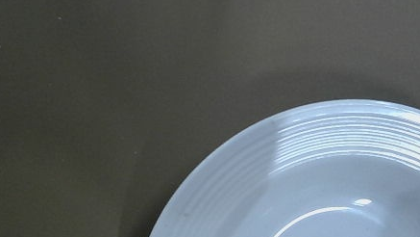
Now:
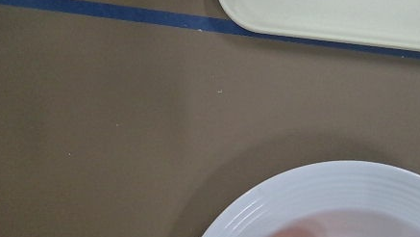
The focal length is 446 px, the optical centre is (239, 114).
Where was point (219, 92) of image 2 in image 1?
out of view
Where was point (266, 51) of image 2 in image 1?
out of view
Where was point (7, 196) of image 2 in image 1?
out of view
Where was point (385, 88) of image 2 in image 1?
[396, 12]
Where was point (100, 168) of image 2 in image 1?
[39, 69]
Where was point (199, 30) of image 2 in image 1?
out of view
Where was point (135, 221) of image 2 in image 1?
[74, 136]
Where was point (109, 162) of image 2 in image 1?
[50, 63]
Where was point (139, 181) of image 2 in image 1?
[84, 90]
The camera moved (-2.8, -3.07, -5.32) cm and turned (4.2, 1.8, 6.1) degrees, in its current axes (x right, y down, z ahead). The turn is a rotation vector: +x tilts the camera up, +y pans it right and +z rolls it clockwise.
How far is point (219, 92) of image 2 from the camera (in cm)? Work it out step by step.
Match in image 1: out of view, so can't triangulate
Depth ~ 31.4 cm
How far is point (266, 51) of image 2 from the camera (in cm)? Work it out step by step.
Match in image 1: out of view, so can't triangulate
Depth ~ 31.9 cm
